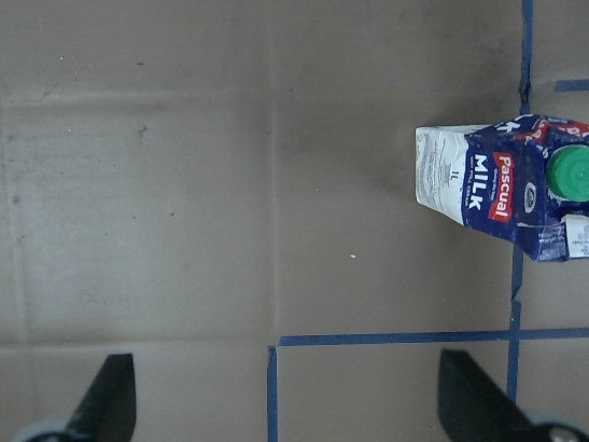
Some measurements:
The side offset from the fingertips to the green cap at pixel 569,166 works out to 17 centimeters to the right.
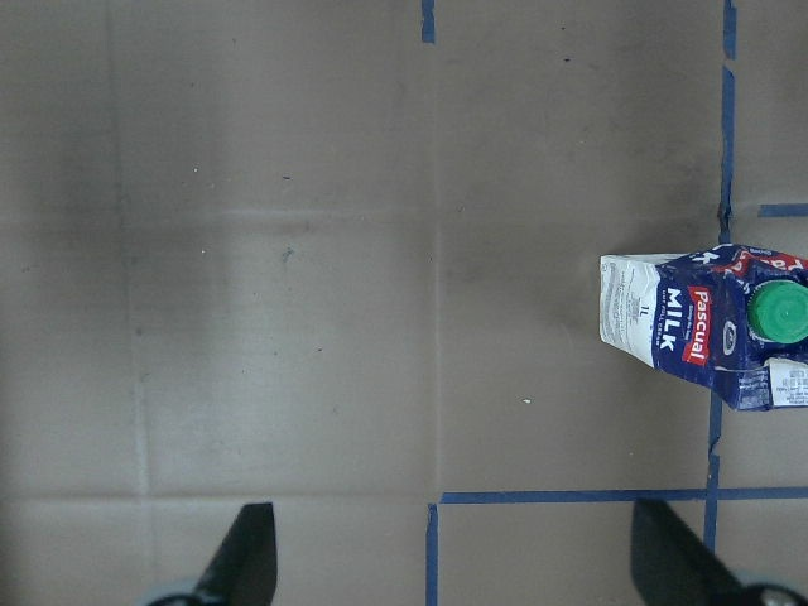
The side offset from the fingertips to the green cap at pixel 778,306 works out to 17 centimeters to the right.
